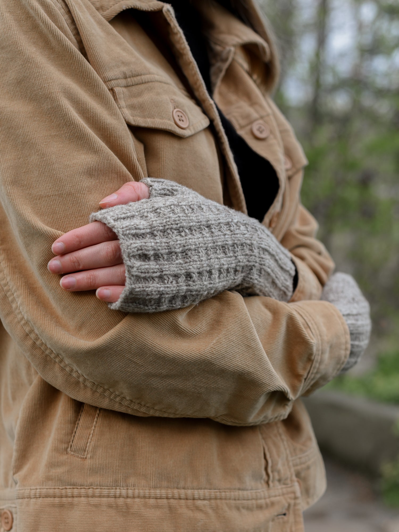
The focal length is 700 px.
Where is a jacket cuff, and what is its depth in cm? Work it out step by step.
Pixel: (324, 341)
Edges: (323, 301), (324, 384)
Size in pixels = √((324 − 323)² + (384 − 301)²) = 83 px
Physical size ≈ 8.1 cm
Distance from the camera = focal length × physical size / size in pixels = 700 × 8.1 / 83 = 68.3 cm
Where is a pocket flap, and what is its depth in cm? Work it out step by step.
Pixel: (158, 107)
Edges: (111, 92), (208, 123)
Size in pixels = √((208 − 111)² + (123 − 92)²) = 102 px
Physical size ≈ 9.1 cm
Distance from the camera = focal length × physical size / size in pixels = 700 × 9.1 / 102 = 62.5 cm
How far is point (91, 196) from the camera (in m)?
0.565
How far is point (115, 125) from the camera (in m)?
0.591
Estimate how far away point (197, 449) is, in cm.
62.7
